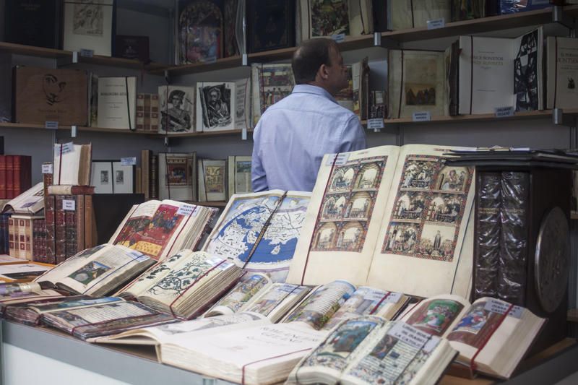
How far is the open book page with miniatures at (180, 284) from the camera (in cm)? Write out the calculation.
Edge pixels: (118, 294), (243, 271)
Real size: about 29.5 cm
Size in pixels = sqrt((243 - 118)^2 + (294 - 271)^2) = 127 px
Focal length: about 620 px
Distance = focal length * real size / size in pixels = 620 * 29.5 / 127 = 144.0 cm
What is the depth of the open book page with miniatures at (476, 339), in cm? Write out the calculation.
Edge pixels: (421, 300), (523, 357)
Real size: about 19.2 cm
Size in pixels = sqrt((523 - 421)^2 + (357 - 300)^2) = 117 px
Distance = focal length * real size / size in pixels = 620 * 19.2 / 117 = 101.7 cm
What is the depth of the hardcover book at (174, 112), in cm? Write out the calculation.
Edge pixels: (176, 85), (176, 133)
Real size: about 38.0 cm
Size in pixels = 133 - 85 = 48 px
Distance = focal length * real size / size in pixels = 620 * 38.0 / 48 = 490.8 cm
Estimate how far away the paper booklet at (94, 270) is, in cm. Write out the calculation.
Edge pixels: (33, 281), (155, 261)
Real size: about 33.5 cm
Size in pixels = sqrt((155 - 33)^2 + (281 - 261)^2) = 124 px
Distance = focal length * real size / size in pixels = 620 * 33.5 / 124 = 167.5 cm
